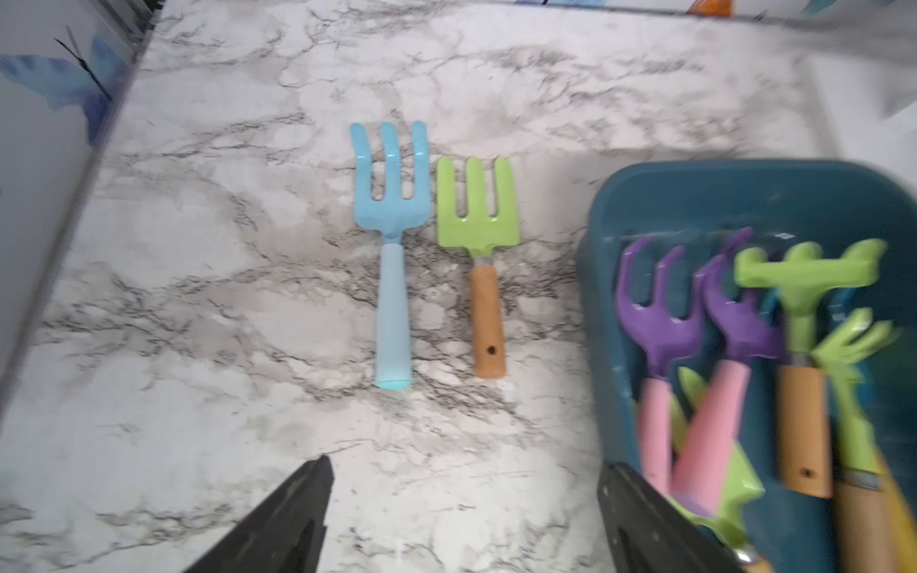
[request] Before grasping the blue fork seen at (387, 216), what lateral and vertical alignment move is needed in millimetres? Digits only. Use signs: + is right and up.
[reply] (-63, 20)
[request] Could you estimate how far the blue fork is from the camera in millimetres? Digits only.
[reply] 265
